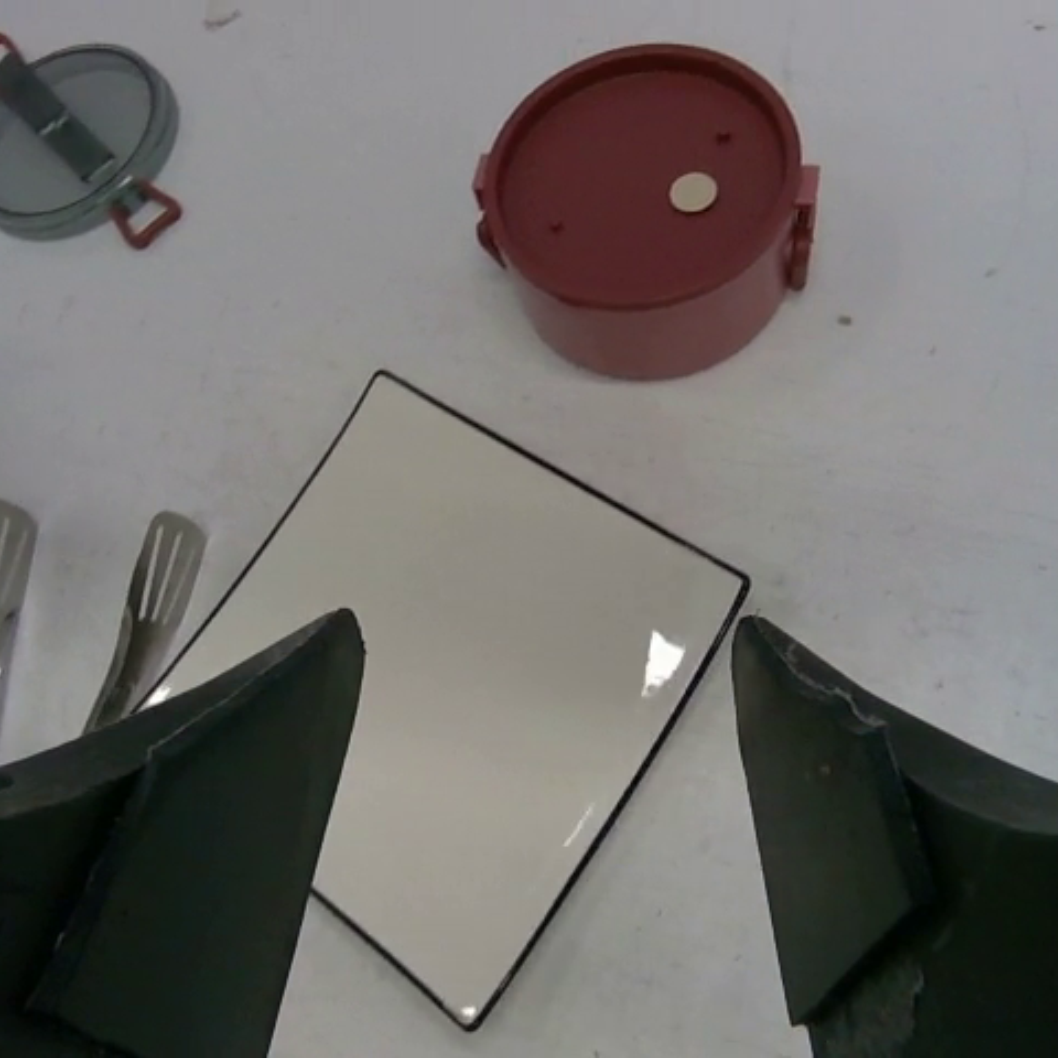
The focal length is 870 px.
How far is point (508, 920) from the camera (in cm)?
35.0
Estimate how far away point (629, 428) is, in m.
0.427
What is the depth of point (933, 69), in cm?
46.2
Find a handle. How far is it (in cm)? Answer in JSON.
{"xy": [142, 192], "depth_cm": 52.9}
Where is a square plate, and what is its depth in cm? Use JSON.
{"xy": [543, 629], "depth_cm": 38.8}
